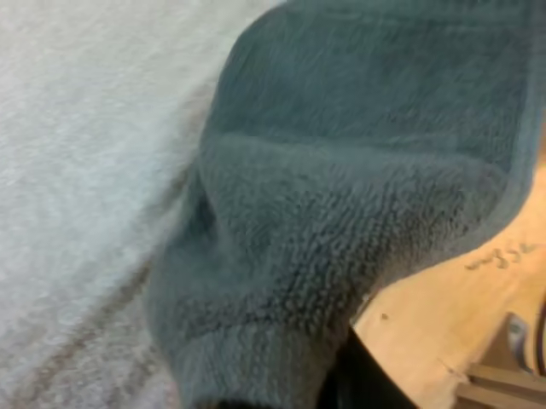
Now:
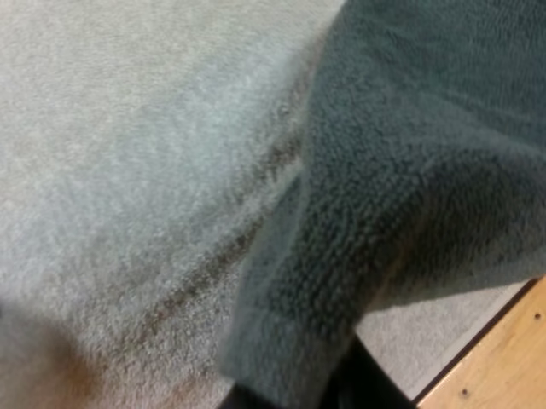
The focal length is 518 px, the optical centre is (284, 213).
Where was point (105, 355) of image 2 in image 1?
out of view
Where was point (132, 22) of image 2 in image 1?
[6, 101]
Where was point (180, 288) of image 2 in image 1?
[68, 342]
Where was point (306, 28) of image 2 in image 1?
[169, 98]
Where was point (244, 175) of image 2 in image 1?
[122, 230]
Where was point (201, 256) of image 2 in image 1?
[86, 309]
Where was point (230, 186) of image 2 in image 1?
[110, 241]
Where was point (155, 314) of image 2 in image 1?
[45, 371]
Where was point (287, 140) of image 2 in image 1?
[160, 194]
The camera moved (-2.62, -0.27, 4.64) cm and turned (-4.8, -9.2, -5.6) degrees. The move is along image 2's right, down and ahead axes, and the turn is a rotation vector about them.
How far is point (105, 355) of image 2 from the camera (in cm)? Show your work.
In image 1: out of view, so can't triangulate
Estimated depth: about 31.5 cm
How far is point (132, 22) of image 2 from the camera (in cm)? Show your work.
In image 1: (6, 101)
Lens distortion: small
With the camera's turn undone = (6, 101) rotated by (4.8, 9.2, 5.6) degrees = (114, 42)
Shift in y = 42 - 22 = 20 px
Pixels from centre = 42 - 213 = -171 px
Depth = (focal length * move down - pixels from centre * move ahead) / shift = (518 * (-0.27) - (-171) * 4.64) / 20 = (-139.86 - (-793.44)) / 20 = 653.58 / 20 = 32.7 cm
